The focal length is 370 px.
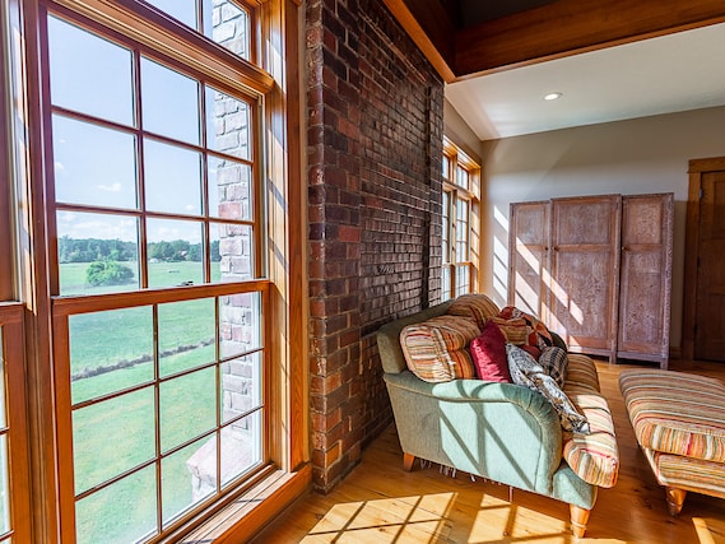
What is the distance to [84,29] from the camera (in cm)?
111

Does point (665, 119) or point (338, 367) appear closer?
point (338, 367)

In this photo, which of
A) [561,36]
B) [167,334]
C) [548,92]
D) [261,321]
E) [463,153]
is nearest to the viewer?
[167,334]

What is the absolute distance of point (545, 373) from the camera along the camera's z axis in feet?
6.58

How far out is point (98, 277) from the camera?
1.17 meters

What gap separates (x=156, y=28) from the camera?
4.01ft

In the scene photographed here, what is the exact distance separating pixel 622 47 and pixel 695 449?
9.42 feet

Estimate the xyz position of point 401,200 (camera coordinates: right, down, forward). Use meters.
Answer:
(0.28, -0.51, 2.68)

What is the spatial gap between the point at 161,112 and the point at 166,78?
13 cm

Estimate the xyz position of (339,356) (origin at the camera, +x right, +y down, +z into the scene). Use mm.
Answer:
(-121, 439, 1959)

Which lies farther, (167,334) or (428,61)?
(428,61)

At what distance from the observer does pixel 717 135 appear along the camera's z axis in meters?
4.14

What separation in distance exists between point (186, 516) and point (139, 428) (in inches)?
17.5

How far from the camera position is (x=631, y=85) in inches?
143

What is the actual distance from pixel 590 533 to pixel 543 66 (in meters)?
3.35

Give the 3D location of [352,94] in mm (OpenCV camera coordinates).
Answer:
(-56, -953, 2015)

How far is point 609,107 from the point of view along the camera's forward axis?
13.6ft

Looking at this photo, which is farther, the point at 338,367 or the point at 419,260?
the point at 419,260

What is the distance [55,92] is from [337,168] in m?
1.13

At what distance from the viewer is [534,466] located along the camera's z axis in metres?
1.69

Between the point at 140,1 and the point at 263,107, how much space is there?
611 millimetres

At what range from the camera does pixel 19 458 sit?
978mm

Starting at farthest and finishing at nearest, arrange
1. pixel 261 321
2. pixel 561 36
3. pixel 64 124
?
pixel 561 36 → pixel 261 321 → pixel 64 124
